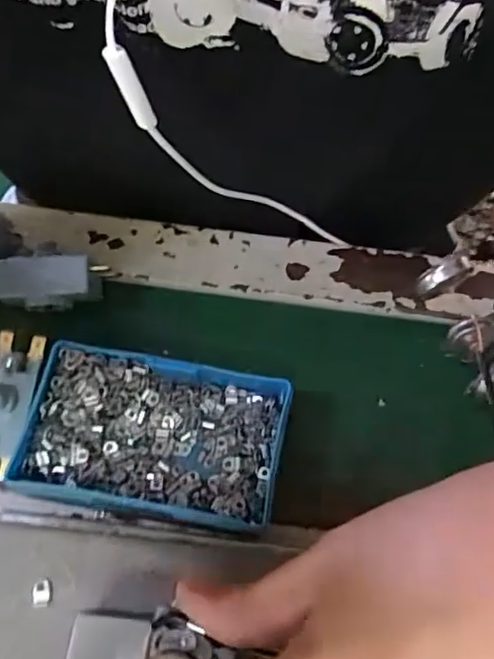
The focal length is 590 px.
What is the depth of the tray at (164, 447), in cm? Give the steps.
Edge pixels: (29, 413), (280, 460)
Actual size ≈ 11.9 cm
Apparent size = √((280 - 29)² + (460 - 413)²) = 255 px
Distance from the camera = focal length · actual size / apparent size = 590 · 11.9 / 255 = 27.5 cm
